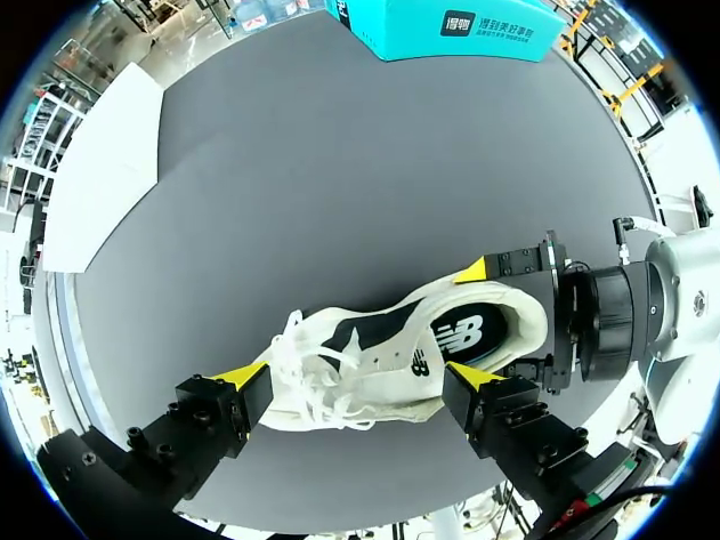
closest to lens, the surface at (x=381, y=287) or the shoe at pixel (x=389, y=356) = shoe at pixel (x=389, y=356)
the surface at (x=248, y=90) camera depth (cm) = 27.7
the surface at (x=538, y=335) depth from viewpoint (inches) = 5.4
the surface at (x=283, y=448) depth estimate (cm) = 24.5
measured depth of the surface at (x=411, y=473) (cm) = 23.4
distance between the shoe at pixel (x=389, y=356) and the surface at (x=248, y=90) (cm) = 41.8
